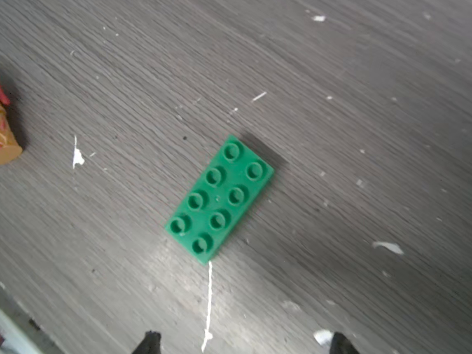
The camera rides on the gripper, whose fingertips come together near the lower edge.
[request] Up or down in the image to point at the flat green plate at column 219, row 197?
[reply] up
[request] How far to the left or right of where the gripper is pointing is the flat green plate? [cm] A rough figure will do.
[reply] 2 to the left
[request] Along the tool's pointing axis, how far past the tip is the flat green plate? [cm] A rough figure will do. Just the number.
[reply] 7
